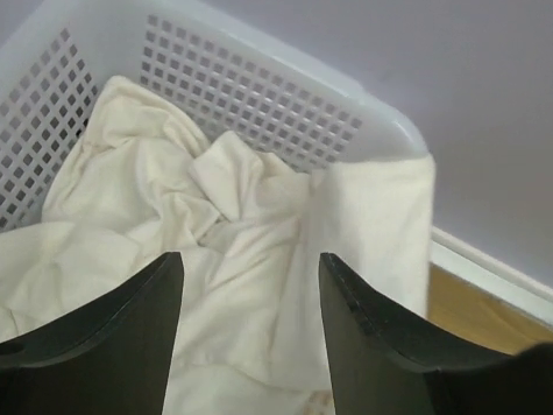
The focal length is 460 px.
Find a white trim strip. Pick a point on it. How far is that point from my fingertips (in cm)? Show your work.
Where the fingertips would meet: at (248, 263), depth: about 14.9 cm
White trim strip: at (455, 255), depth: about 41.5 cm
Forward = object depth - fingertip depth = 41.5 - 14.9 = 26.6 cm
Right of the fingertips: about 17.7 cm
Down from the fingertips: about 2.7 cm
Total distance = sqrt(forward^2 + right^2 + down^2) = sqrt(26.6^2 + 17.7^2 + 2.7^2) = 32.1 cm
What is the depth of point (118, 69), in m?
0.34
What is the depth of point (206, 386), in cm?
28.2
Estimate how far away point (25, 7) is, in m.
0.27
